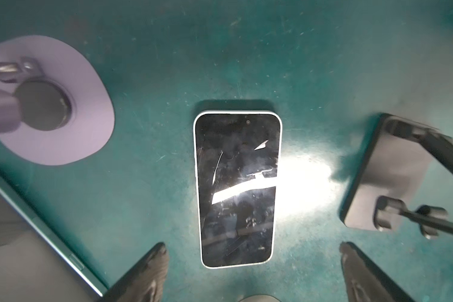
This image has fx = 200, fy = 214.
Should the TCP slide left or right to align with the purple stand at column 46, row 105?
=> left
Which direction, left or right, aligns the end effector with the phone?
=> left
Teleop check — nudging the hand 6 cm forward, would it still be short of the purple stand?
=> yes
fingertips to the phone, forward component along the tool axis only?
=> 8.5 cm
